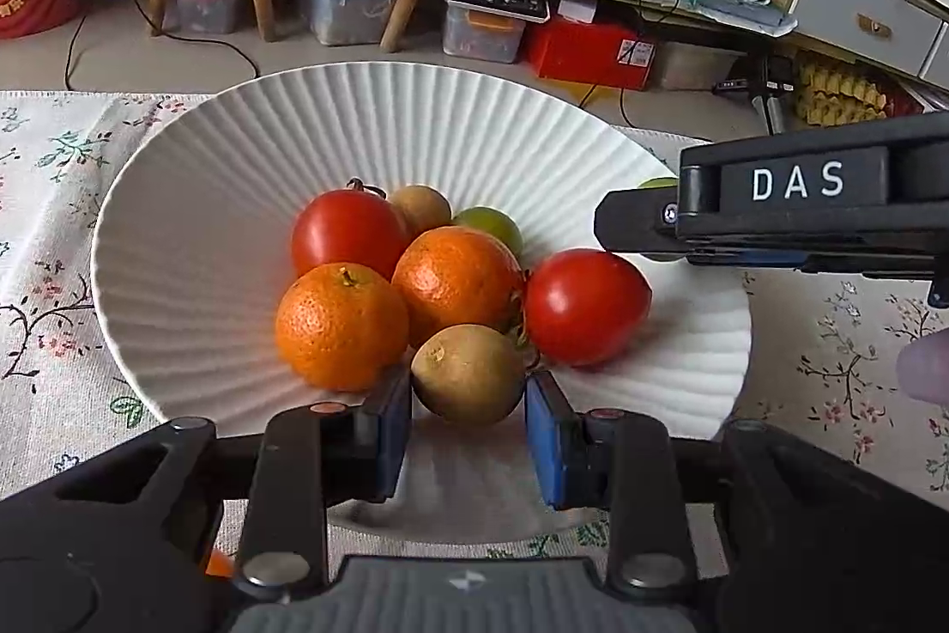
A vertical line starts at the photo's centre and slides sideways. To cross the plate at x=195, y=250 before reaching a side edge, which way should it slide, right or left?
left
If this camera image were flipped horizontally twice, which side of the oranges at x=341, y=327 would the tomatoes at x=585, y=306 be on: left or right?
right
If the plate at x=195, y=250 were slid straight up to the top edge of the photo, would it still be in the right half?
no
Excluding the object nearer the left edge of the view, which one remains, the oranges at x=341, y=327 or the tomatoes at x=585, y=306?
the tomatoes
